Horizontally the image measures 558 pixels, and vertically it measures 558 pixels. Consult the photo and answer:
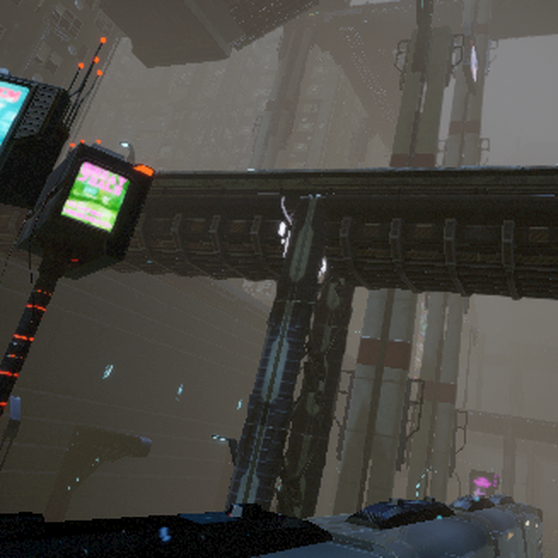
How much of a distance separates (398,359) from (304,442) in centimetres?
798

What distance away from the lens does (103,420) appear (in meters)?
26.9

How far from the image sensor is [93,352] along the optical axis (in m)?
26.2

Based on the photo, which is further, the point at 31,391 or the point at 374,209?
the point at 31,391

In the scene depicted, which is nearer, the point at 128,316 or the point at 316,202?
the point at 316,202

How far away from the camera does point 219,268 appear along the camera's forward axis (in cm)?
1719

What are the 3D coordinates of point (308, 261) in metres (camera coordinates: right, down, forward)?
(0.84, -0.52, 14.43)

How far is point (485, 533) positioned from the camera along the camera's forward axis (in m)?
14.4

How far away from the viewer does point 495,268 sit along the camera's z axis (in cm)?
1235

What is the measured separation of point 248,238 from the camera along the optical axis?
15.4 m

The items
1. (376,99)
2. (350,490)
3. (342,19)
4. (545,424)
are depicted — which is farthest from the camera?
(545,424)

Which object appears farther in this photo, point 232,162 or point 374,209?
point 232,162

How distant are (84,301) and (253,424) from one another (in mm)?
13950

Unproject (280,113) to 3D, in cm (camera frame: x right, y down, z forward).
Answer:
(27, -1381, 4406)

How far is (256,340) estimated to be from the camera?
1472 inches

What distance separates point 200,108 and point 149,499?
59.3 metres

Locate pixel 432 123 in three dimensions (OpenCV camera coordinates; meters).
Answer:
(7.57, -7.66, 25.21)

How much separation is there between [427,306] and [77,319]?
19564mm

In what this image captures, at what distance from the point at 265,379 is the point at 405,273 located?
427cm

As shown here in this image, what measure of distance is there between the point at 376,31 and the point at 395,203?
40.6m

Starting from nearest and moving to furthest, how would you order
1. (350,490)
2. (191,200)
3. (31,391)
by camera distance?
(191,200), (350,490), (31,391)

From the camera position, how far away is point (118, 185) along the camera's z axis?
859cm

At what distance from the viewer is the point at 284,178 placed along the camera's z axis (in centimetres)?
1449
